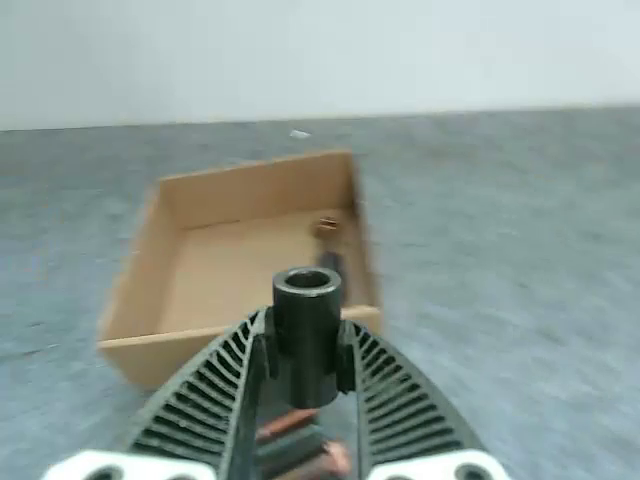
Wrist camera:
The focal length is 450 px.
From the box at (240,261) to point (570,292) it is 227 mm.
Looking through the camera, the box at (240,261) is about 345 mm away.
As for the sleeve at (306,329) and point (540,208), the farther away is point (540,208).
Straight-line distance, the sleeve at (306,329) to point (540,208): 270 mm.
